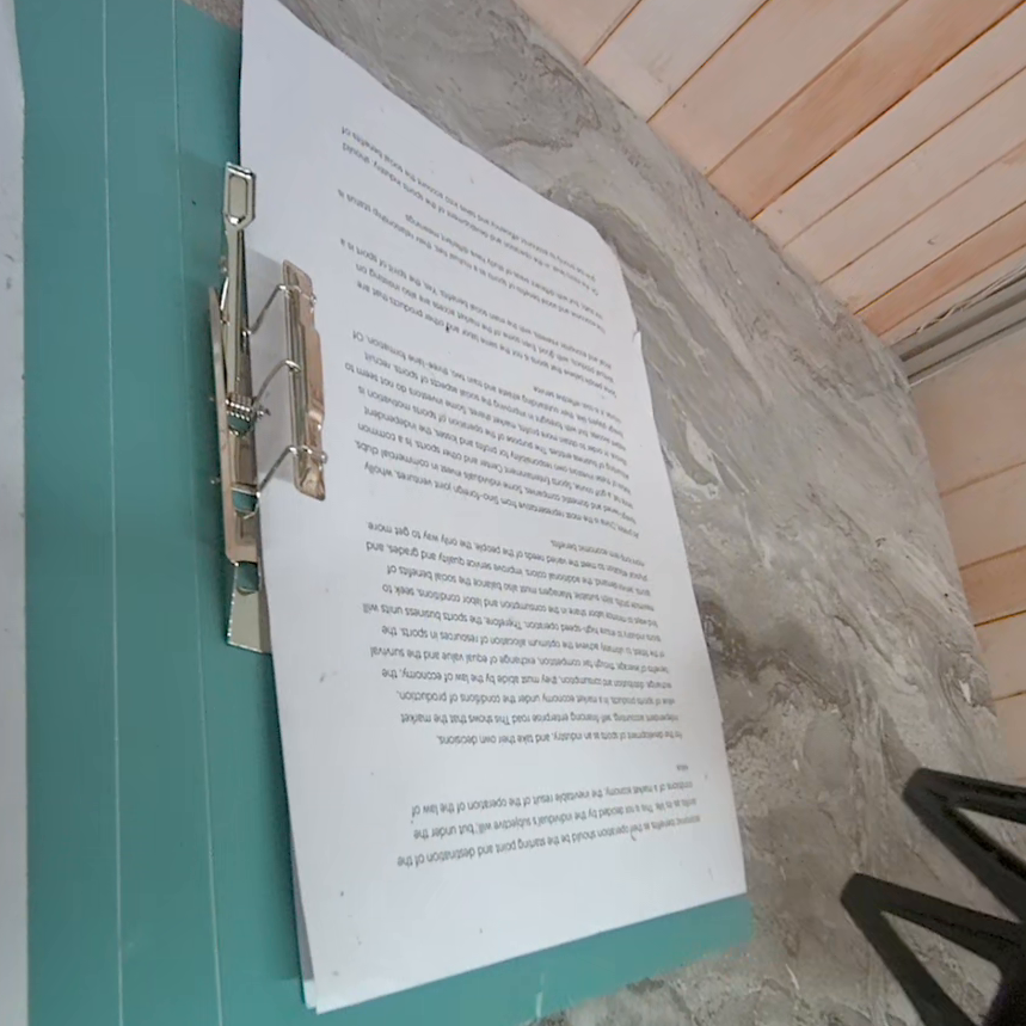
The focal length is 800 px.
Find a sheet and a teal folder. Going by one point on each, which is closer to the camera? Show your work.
Sheet: pixel (495, 680), depth ~ 27.5 cm
Teal folder: pixel (160, 839), depth ~ 18.6 cm
Compare the depths: 18.6 < 27.5
Closer: teal folder
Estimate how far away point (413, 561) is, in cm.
26.4
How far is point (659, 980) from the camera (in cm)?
29.5
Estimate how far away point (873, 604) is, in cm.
54.6
